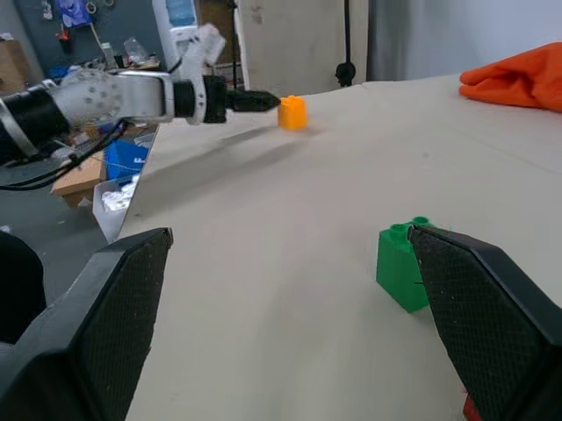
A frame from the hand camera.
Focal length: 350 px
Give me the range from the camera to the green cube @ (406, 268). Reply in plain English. The depth is 18.8 cm.
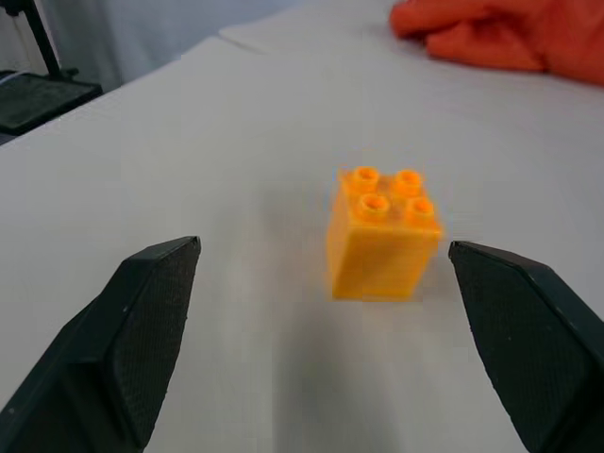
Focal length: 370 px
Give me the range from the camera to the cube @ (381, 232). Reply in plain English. The depth is 12.5 cm.
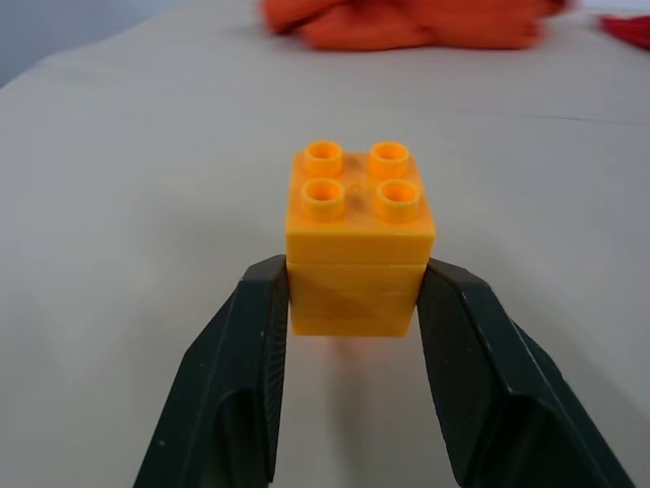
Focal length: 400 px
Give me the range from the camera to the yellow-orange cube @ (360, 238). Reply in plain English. The depth is 8.4 cm.
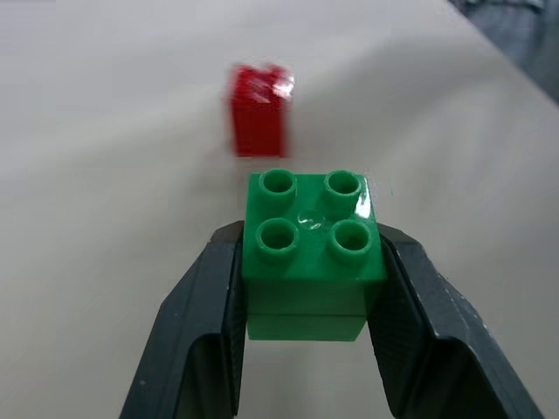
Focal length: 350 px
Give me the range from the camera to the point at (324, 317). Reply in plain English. The depth is 8.7 cm.
